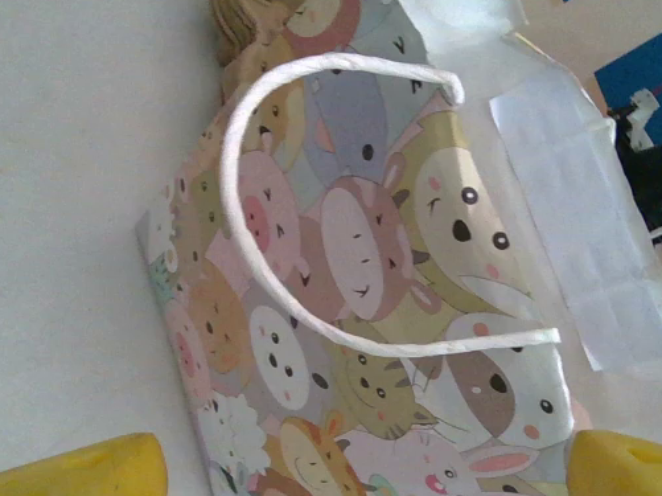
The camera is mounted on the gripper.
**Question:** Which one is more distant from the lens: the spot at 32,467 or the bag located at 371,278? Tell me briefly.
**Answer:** Looks like the bag located at 371,278.

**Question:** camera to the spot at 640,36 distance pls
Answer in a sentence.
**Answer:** The spot at 640,36 sits about 670 millimeters away.

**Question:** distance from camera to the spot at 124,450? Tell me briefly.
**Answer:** About 83 millimeters from the camera.

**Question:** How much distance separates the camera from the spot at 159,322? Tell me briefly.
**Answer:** Approximately 357 millimeters.

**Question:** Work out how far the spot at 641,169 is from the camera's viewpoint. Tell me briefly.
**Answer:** Approximately 423 millimeters.

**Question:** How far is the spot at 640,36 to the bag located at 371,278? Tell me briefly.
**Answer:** 685 millimeters or so.

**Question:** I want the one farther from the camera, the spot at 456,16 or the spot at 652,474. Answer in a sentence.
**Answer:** The spot at 456,16 sits farther back.

